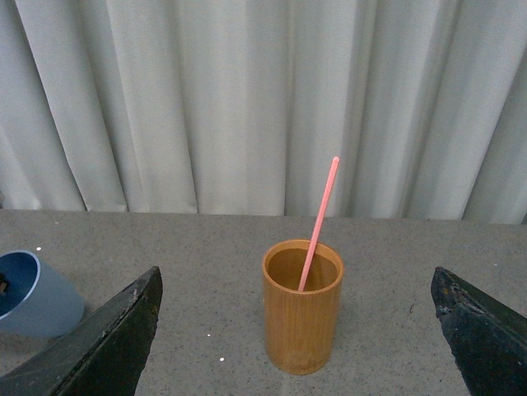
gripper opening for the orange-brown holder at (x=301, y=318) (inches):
3.0
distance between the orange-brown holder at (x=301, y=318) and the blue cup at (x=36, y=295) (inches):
10.8
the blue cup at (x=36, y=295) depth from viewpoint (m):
0.336
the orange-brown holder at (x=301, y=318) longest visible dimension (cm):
15.0
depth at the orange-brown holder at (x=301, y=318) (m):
0.318
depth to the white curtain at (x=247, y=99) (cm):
52.3
